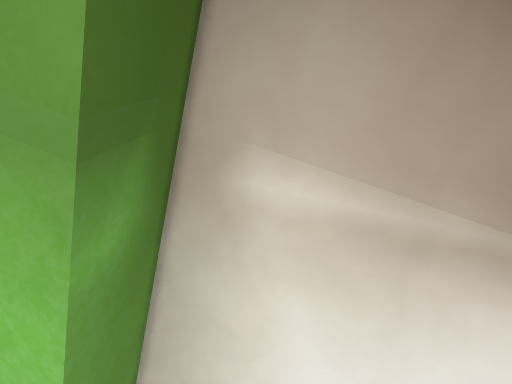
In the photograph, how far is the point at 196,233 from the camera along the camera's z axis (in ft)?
4.229

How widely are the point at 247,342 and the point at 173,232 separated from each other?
449mm

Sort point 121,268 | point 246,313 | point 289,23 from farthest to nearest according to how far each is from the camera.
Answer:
point 246,313 → point 121,268 → point 289,23

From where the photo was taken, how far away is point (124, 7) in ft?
2.473

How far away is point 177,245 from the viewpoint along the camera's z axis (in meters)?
1.330

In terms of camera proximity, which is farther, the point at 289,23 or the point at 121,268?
the point at 121,268

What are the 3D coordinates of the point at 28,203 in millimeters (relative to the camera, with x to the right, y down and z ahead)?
(-476, 24, 861)

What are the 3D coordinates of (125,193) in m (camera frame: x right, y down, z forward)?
(-0.319, 0.004, 1.007)

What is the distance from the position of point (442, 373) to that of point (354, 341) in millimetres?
258

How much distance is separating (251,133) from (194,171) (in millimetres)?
218

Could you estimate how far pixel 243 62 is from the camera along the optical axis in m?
1.051

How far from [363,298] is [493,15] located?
2.534ft

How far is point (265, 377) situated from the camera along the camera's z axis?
4.642 feet

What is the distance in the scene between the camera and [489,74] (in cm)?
89.3

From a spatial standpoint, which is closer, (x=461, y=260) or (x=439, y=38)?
(x=439, y=38)

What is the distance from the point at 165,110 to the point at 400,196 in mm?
637

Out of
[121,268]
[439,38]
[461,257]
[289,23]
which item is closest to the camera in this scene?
[439,38]

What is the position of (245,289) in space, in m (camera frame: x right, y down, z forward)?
(-0.033, 0.310, 1.307)

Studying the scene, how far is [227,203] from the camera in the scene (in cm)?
121.5

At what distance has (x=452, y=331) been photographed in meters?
1.136

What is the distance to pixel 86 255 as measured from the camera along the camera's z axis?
36.92 inches

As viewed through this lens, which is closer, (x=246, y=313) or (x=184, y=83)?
(x=184, y=83)

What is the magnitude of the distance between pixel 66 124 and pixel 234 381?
110.4cm
